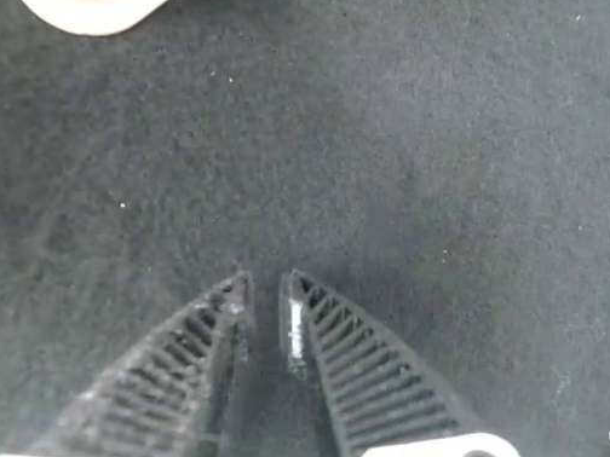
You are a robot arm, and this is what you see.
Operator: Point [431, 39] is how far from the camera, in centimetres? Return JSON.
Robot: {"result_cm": 18.6}
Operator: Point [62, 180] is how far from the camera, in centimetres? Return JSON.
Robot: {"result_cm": 13.9}
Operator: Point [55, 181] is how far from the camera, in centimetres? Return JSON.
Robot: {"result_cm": 13.8}
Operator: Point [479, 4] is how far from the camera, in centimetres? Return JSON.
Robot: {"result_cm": 19.5}
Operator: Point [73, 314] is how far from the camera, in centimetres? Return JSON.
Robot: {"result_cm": 13.6}
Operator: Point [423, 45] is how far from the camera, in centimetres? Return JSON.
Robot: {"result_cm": 18.4}
